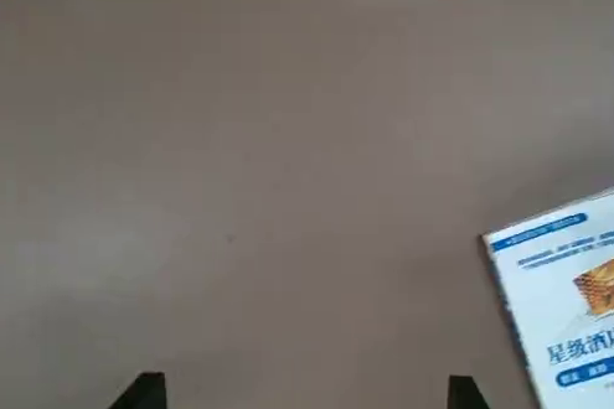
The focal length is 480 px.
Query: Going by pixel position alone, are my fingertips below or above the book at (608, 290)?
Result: below
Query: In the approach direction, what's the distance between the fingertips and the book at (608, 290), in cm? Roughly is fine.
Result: 29cm
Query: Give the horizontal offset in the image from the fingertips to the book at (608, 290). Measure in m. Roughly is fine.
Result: right 0.25m
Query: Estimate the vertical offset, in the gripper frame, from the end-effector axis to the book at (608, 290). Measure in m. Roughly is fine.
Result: down 0.04m
